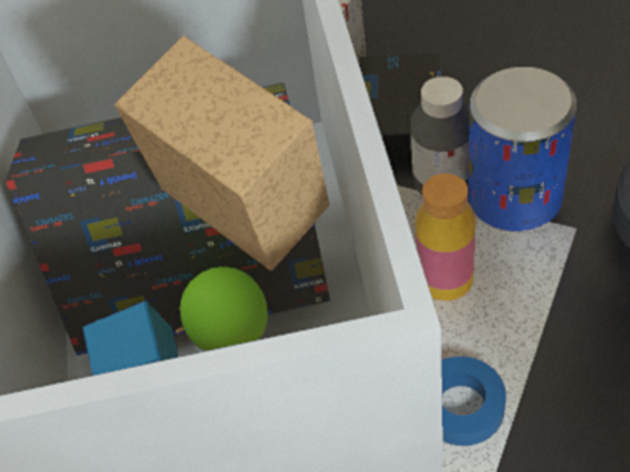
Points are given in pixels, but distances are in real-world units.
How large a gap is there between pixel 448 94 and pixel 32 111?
0.336 m

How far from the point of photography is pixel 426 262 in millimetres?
653

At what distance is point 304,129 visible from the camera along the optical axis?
47.1 centimetres

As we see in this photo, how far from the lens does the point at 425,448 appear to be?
1.670 ft

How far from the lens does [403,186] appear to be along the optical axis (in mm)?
757

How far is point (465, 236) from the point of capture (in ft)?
2.058

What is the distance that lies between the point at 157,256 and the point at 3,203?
0.110 meters

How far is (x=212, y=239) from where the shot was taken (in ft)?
2.053

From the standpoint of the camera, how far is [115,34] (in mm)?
702

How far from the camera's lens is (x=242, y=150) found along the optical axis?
0.467 m

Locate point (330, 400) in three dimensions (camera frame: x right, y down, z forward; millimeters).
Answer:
(8, 82, 448)

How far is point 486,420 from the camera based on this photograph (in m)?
0.598

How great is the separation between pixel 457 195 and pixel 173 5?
0.861ft

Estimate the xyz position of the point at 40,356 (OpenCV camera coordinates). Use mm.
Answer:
(-190, 83, 624)

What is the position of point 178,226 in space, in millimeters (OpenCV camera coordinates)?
(-93, -7, 617)
